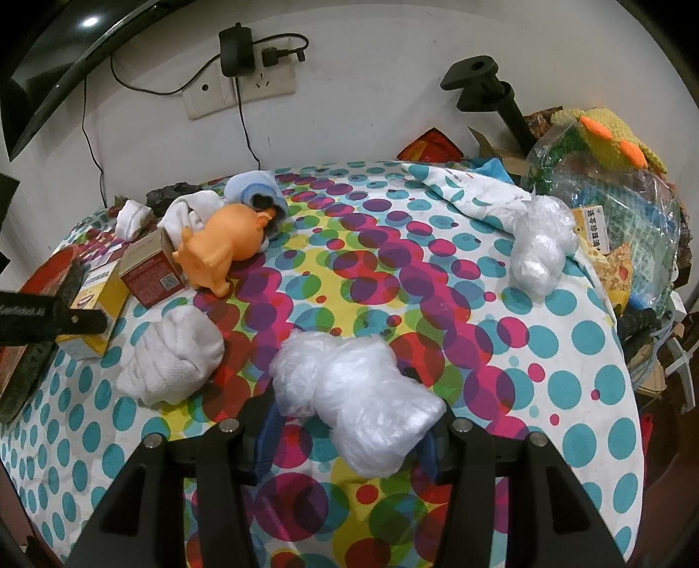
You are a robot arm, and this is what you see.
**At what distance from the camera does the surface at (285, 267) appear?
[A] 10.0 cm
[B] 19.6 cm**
[B]

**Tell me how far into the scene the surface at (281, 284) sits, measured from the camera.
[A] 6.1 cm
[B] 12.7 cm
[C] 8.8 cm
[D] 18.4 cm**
[D]

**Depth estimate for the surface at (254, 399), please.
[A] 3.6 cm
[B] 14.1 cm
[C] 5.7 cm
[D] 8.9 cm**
[D]

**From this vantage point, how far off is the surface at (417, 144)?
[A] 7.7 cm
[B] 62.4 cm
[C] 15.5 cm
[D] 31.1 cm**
[D]

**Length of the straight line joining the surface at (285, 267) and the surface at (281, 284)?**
1.8 cm.

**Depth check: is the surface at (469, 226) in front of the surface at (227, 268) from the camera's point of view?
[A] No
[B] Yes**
[A]

